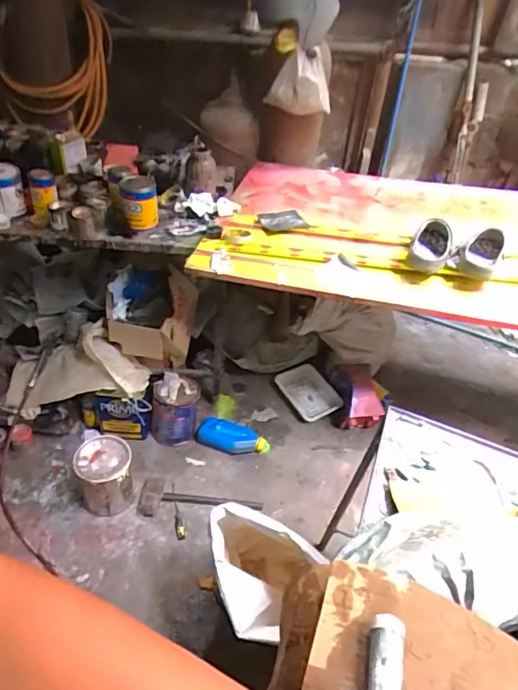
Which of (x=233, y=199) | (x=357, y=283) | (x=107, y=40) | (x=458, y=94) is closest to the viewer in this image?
(x=357, y=283)

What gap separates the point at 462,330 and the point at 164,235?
61.96 inches

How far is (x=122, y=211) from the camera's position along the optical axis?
1408mm

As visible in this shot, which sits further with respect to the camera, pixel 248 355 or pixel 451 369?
pixel 451 369

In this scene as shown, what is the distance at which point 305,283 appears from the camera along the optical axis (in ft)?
4.223

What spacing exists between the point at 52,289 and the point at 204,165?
0.948m

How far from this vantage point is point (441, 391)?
212.7 cm

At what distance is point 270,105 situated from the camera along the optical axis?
1.469 metres

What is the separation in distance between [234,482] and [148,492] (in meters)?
0.296

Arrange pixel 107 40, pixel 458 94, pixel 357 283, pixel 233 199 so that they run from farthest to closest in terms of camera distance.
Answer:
pixel 107 40
pixel 458 94
pixel 233 199
pixel 357 283

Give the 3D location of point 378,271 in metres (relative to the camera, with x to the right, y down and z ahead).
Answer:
(0.324, -0.201, 1.296)

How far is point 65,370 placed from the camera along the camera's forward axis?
1.714m

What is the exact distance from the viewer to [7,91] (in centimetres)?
180.5

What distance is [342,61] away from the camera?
5.354 feet

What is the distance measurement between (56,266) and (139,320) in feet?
1.895

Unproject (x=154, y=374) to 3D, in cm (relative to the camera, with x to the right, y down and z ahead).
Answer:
(-38.7, 11.1, 177.2)

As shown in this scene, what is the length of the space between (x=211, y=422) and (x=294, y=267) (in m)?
0.789

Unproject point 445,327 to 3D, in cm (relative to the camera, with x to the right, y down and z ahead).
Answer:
(90.7, -8.4, 232.7)

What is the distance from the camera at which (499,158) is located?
205.3 centimetres

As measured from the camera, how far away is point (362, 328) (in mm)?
1970

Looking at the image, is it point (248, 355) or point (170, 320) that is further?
point (248, 355)

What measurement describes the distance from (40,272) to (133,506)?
43.46 inches
